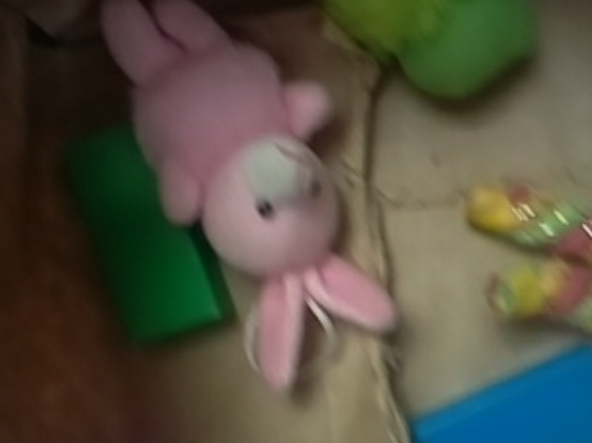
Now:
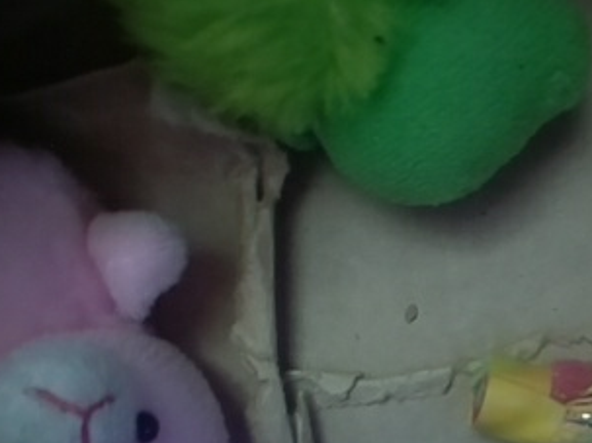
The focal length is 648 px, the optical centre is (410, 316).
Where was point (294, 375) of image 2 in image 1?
[371, 186]
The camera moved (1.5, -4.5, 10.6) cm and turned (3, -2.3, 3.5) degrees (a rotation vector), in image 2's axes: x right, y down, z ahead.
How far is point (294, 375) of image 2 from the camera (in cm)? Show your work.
In image 1: (371, 186)
Lens distortion: small
With the camera's turn undone = (371, 186) rotated by (-3, 2.3, -3.5) degrees = (391, 223)
Shift in y = 223 − 375 = -152 px
Pixels from centre = 223 − 316 = -93 px
Depth = (focal length × move down − pixels from centre × move ahead) / shift = (648 × (-4.5) − (-93) × 10.6) / (-152) = (-2916 − (-985.8)) / (-152) = -1930.2 / (-152) = 12.7 cm
